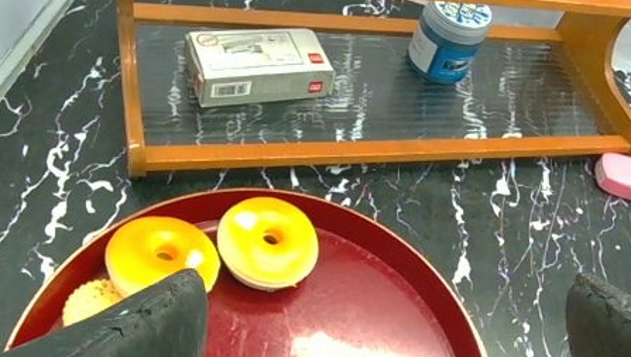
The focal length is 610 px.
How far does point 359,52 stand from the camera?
2.057ft

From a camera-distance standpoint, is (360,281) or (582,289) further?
(360,281)

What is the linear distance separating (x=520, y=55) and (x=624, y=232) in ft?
0.80

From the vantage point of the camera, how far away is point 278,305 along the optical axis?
43.3 cm

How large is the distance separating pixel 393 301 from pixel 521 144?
0.707 feet

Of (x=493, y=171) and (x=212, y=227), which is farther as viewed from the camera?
(x=493, y=171)

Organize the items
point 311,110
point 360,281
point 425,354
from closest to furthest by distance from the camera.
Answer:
point 425,354
point 360,281
point 311,110

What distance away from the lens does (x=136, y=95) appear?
481mm

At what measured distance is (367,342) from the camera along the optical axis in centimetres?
42.6

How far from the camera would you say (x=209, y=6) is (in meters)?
0.63

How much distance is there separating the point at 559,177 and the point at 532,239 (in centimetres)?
9.3

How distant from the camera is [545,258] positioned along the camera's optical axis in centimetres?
51.0

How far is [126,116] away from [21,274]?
0.13 meters

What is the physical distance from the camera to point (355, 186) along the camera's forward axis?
1.701 feet

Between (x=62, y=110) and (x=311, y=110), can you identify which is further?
(x=311, y=110)

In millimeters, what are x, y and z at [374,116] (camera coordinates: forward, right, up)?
(574, 58, 58)

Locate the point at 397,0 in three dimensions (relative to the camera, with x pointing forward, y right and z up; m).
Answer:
(0.707, 0.097, 0.204)

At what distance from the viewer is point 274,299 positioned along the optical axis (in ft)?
1.42

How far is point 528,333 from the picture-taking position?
1.506 feet

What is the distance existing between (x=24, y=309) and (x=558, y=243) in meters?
0.42

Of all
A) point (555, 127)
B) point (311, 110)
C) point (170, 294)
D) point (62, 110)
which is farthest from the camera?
point (555, 127)

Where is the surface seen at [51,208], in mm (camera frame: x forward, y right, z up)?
(454, -183, -22)

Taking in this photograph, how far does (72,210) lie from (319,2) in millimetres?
351
